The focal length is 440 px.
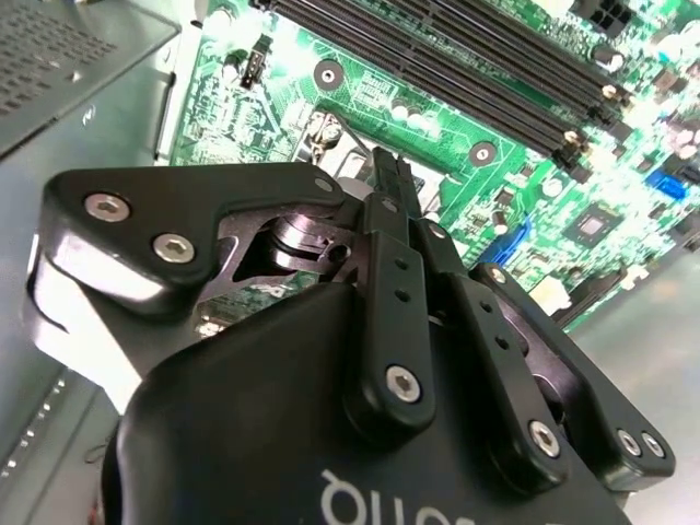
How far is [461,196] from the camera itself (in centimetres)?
20.7

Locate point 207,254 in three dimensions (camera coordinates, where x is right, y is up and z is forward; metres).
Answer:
(-0.025, 0.001, 0.078)

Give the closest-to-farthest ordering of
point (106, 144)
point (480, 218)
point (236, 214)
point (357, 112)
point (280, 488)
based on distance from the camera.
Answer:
point (280, 488)
point (236, 214)
point (106, 144)
point (357, 112)
point (480, 218)

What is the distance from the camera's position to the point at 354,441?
65mm

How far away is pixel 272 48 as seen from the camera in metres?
0.17

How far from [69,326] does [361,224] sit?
7.3 centimetres

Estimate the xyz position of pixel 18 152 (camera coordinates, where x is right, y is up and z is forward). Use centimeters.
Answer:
(-6.8, 2.2, 8.8)

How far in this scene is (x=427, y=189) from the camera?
201 millimetres

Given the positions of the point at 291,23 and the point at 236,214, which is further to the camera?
the point at 291,23

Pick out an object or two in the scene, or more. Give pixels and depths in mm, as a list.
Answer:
- motherboard (514, 121): 178 mm

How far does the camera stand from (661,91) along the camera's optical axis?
0.17 meters

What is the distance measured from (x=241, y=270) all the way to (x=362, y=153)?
0.10m

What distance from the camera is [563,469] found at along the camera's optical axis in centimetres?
7.0

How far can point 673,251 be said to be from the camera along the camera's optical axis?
0.23 metres

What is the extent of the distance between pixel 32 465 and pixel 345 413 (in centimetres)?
18.0

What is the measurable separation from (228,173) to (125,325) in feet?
0.14

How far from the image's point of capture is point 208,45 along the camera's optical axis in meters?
0.17

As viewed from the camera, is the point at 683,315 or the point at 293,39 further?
the point at 683,315
